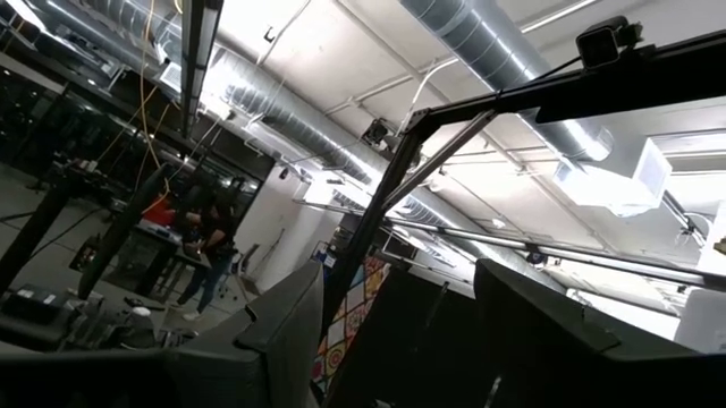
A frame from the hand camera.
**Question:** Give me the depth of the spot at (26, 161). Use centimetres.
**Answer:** Looks like 471.6 cm.

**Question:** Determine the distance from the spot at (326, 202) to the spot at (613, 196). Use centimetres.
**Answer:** It comes to 426.4 cm.

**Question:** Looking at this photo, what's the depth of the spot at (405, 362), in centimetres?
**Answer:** It's about 321.7 cm away.

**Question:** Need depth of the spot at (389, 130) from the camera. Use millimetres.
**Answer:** Depth: 4249 mm.

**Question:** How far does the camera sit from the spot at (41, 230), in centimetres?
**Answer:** I'd estimate 100.5 cm.

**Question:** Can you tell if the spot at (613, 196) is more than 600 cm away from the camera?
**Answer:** No

